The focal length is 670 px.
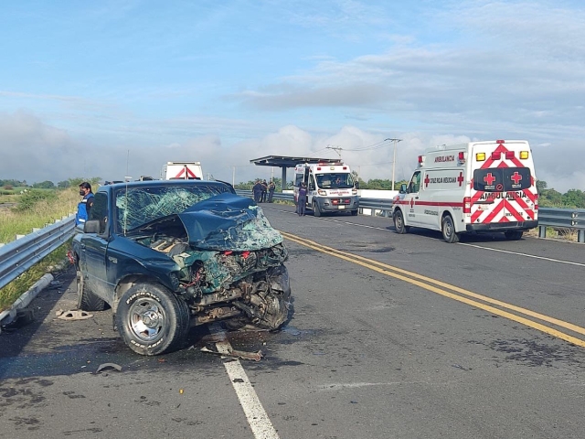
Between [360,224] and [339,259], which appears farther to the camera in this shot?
[360,224]

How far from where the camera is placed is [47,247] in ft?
41.8

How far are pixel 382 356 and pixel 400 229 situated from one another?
15.4 meters

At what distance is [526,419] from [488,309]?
418 centimetres

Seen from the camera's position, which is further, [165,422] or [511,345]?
[511,345]

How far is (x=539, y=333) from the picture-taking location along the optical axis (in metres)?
7.57

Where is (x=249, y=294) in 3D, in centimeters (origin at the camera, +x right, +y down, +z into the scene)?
(-46, 80, 715)

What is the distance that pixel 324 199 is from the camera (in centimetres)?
3184

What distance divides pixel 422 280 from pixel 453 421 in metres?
6.80

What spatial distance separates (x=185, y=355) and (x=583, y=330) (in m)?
4.51

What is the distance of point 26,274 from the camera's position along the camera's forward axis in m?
11.5

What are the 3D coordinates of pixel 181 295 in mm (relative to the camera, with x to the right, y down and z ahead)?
(-1123, 772, 6777)

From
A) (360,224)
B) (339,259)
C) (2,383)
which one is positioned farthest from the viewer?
(360,224)

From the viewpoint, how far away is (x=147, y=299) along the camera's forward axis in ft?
22.4

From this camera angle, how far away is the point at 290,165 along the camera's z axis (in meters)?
53.0

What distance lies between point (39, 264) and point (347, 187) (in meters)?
21.3

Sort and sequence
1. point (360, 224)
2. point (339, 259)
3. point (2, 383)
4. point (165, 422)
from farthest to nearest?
point (360, 224) > point (339, 259) > point (2, 383) > point (165, 422)

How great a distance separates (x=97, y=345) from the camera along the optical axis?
23.8 ft

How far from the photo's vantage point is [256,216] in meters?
7.84

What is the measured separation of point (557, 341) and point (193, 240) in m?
4.02

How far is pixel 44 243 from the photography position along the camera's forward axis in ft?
39.9

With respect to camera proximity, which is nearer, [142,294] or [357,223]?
[142,294]

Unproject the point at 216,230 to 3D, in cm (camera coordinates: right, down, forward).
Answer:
(-81, 12, 709)
